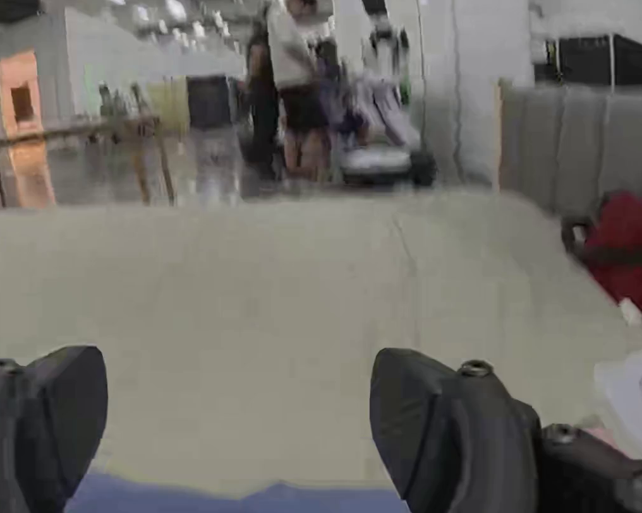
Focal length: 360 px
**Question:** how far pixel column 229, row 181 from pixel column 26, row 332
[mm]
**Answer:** approx 3056 millimeters

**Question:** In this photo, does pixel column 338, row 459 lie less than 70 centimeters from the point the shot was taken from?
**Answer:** yes

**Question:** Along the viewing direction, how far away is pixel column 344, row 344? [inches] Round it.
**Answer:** 20 inches.

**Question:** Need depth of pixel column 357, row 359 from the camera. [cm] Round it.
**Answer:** Pixel column 357, row 359 sits about 47 centimeters away.

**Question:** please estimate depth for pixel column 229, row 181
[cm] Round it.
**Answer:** Around 334 centimeters.

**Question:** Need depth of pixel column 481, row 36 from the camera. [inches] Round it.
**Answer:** It's about 98 inches away.

